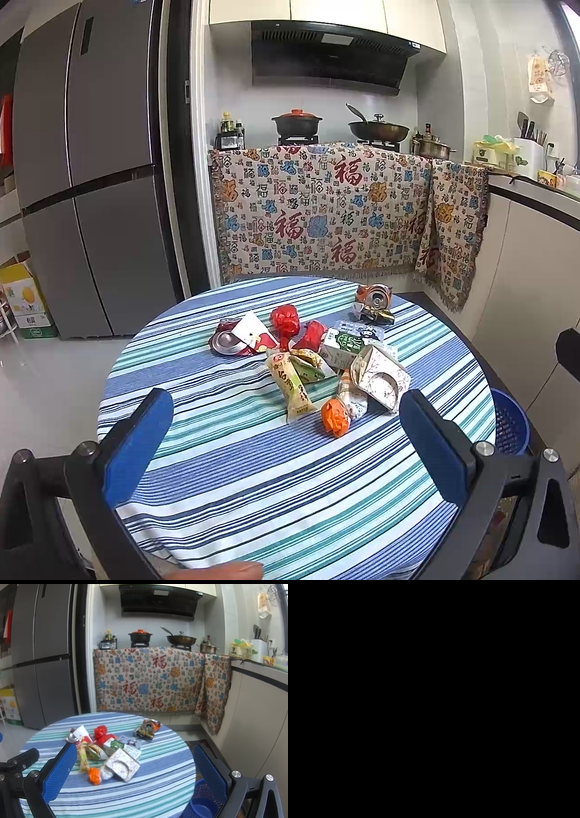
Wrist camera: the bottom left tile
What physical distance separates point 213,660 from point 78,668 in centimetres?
111.8

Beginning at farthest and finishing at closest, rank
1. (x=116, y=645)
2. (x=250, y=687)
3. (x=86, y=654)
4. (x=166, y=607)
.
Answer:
(x=116, y=645) → (x=166, y=607) → (x=86, y=654) → (x=250, y=687)

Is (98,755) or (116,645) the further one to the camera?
(116,645)

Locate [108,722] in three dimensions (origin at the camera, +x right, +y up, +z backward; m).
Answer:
(-0.174, -0.104, -0.654)

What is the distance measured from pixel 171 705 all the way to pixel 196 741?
0.43 m

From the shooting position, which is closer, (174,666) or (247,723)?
(247,723)

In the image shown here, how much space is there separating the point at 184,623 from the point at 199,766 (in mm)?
1803

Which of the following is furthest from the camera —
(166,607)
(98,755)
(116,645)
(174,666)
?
(116,645)

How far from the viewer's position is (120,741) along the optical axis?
463mm

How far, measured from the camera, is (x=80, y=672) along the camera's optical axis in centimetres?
103.7

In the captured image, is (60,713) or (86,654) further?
(60,713)

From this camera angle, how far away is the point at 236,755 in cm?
71.8

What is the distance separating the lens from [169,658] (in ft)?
3.55

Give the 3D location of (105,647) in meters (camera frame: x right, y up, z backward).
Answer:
(-0.343, 0.498, -1.171)

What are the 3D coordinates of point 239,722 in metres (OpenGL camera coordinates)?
(0.623, -0.130, -0.736)

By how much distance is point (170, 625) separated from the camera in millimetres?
1513

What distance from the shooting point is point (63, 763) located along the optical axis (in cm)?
8.6

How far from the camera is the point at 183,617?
56.52 inches

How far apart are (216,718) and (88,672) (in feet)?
3.56

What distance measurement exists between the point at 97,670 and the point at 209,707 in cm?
97.8

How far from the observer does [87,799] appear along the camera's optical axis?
26.0 centimetres

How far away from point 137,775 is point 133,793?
0.07 m

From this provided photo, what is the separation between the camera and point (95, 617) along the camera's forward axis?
102.2 cm
